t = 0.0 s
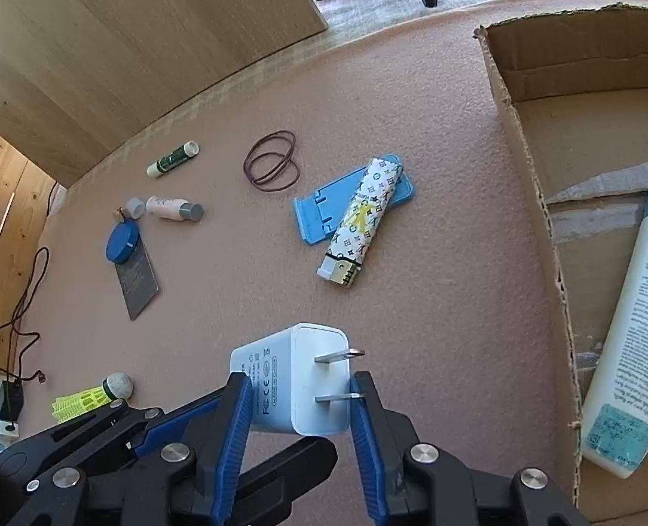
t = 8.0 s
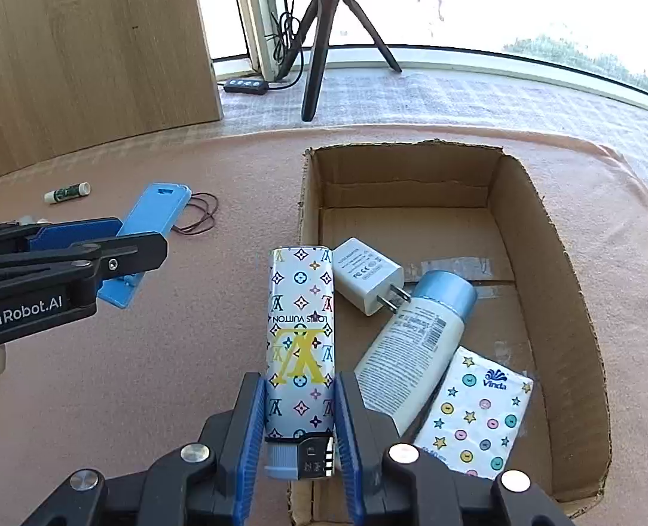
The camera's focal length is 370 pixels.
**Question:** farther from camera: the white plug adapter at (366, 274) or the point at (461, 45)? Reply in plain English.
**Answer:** Probably the point at (461, 45).

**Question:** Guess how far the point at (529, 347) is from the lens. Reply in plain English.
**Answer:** Close to 23.0 cm.

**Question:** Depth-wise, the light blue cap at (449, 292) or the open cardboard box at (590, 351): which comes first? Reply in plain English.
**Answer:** It's the open cardboard box.

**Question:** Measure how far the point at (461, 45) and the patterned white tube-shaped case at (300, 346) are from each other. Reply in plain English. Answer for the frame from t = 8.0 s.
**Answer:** Best guess: 59.2 cm.

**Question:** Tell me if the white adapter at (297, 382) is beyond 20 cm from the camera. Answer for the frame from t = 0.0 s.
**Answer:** no

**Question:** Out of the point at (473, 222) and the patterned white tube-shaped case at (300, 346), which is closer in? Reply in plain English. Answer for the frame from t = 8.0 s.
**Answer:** The nearer one is the patterned white tube-shaped case at (300, 346).

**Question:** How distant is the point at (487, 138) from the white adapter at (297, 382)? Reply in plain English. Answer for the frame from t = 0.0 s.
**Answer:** They're about 19.1 cm apart.

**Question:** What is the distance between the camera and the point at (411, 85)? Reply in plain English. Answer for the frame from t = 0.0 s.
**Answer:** Estimated at 25.3 cm.

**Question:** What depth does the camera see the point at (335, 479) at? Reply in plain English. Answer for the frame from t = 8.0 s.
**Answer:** It's about 18.9 cm away.

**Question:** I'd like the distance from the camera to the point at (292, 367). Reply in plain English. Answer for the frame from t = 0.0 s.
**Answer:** The depth is 10.9 cm.

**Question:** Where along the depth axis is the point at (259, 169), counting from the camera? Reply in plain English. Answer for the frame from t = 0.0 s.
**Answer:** Its depth is about 29.7 cm.

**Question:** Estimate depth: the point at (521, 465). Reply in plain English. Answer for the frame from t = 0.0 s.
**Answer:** About 14.0 cm from the camera.

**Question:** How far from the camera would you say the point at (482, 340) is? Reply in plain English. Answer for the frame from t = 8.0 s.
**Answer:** I'd estimate 23.7 cm.

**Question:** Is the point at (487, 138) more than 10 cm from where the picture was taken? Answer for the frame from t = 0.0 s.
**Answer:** yes

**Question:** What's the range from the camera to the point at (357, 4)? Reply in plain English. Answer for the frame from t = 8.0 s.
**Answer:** It's 37.7 cm away.

